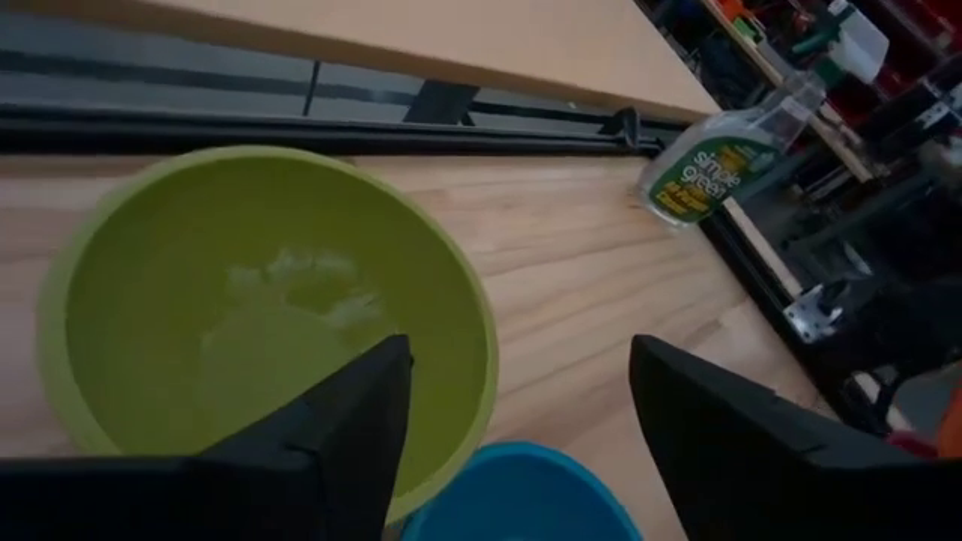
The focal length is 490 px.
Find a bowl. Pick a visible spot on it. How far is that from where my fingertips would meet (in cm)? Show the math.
Where the fingertips would meet: pixel (530, 360), depth ~ 11.0 cm
Bowl: pixel (245, 268), depth ~ 28.1 cm
Forward = object depth - fingertip depth = 28.1 - 11.0 = 17.1 cm
Right of the fingertips ~ -14.9 cm
Down from the fingertips ~ -2.3 cm
Distance = sqrt(forward**2 + right**2 + down**2) = sqrt(17.1**2 + (-14.9)**2 + (-2.3)**2) = 22.8 cm
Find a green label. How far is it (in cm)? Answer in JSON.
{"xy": [726, 160], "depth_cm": 58.0}
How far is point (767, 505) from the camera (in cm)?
6.4
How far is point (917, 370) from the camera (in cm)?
54.2
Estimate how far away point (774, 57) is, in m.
2.667
